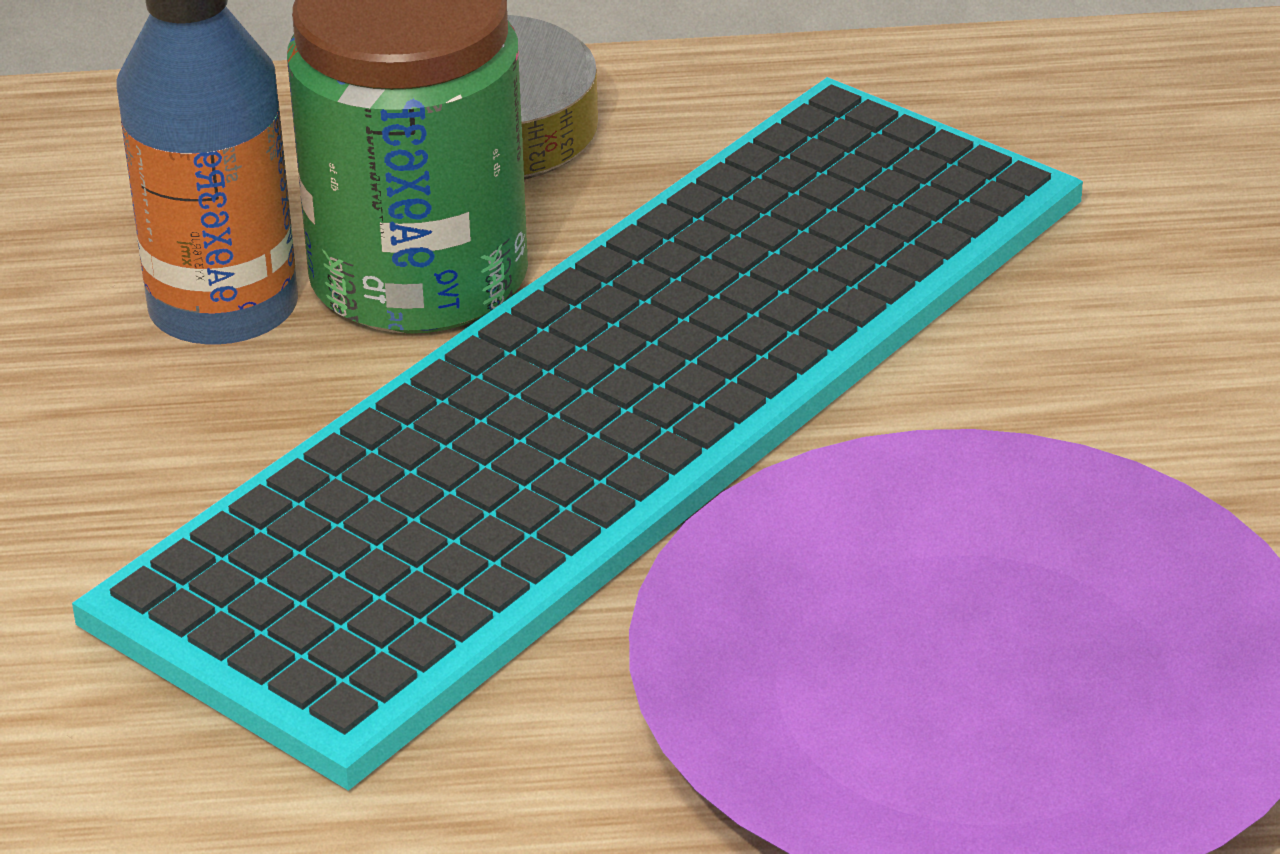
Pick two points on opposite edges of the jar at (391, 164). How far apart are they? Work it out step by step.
True size: about 8.5 cm
Edge pixels: (298, 169), (522, 159)
Apparent size = sqrt((522 - 298)^2 + (169 - 159)^2) = 224 px
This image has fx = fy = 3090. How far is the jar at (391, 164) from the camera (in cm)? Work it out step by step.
Distance = focal length * true size / apparent size = 3090 * 8.5 / 224 = 117.3 cm
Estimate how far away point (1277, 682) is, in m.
1.02
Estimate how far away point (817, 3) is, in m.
2.73
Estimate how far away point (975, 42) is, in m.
1.37
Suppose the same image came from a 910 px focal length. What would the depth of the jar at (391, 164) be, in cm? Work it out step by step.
Distance = focal length * true size / apparent size = 910 * 8.5 / 224 = 34.5 cm
